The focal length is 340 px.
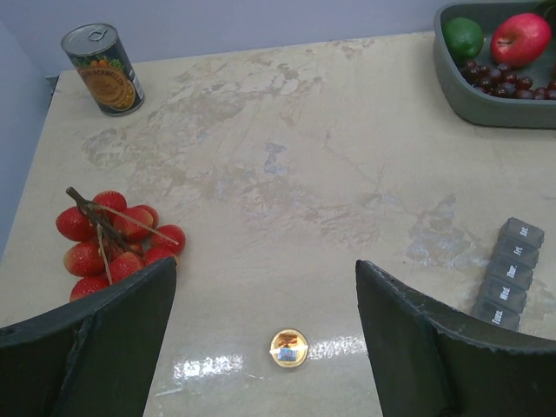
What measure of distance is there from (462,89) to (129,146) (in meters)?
0.483

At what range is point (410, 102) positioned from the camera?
20.99 inches

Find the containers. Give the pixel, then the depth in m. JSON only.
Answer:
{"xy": [512, 274], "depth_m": 0.358}

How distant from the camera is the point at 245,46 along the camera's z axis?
24.09 inches

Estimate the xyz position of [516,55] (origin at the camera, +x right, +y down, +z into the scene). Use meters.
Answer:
(0.370, -0.248, 0.532)

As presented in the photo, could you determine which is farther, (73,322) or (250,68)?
(250,68)

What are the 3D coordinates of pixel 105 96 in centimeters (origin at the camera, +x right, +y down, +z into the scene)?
(-26.4, -17.0, 49.8)

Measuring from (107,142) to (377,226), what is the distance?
0.407 m

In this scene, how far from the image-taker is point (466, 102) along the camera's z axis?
1.564ft

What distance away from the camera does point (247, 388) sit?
32.8 centimetres

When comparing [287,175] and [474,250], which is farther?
[287,175]

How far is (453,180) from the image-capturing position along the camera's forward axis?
17.81 inches

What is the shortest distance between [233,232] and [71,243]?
20.0cm

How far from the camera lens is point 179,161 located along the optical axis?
1.573ft

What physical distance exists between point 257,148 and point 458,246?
29.3 centimetres

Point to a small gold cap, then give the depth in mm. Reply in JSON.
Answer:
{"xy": [287, 347], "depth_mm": 335}

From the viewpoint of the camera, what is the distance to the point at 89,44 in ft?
1.482

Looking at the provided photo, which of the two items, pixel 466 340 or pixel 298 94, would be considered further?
pixel 298 94

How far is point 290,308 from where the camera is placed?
0.367 metres
